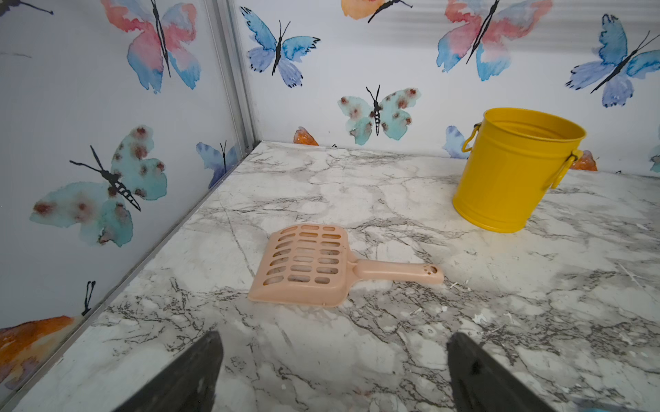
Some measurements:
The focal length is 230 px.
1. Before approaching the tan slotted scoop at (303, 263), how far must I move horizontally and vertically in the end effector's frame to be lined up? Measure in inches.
1.1 inches to the left, 2.2 inches down
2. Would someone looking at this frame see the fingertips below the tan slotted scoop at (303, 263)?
yes
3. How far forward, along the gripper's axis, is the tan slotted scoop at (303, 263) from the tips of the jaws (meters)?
0.114 meters
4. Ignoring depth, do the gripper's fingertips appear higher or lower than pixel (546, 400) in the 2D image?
higher
